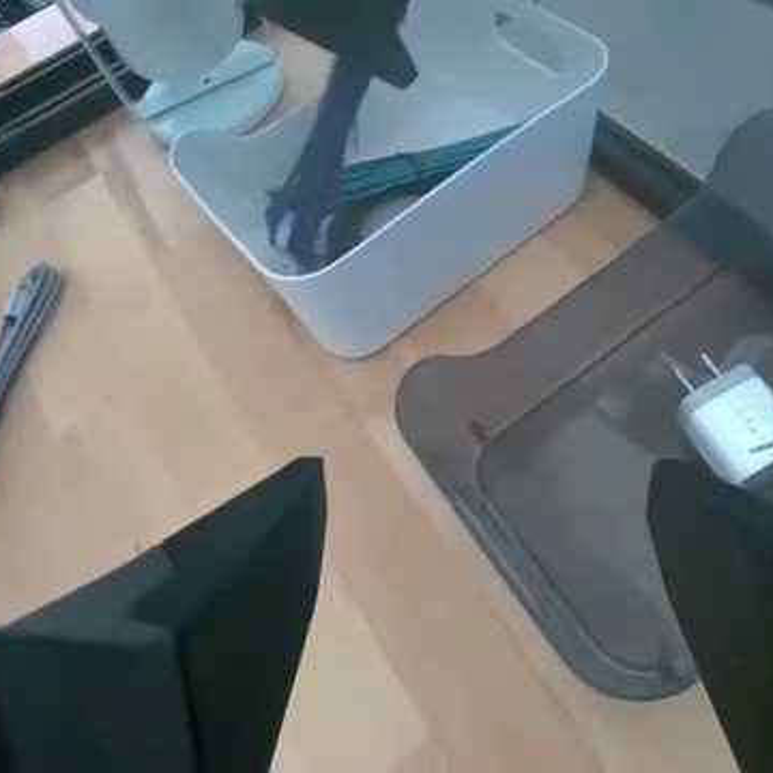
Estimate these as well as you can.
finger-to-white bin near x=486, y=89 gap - 15 inches.
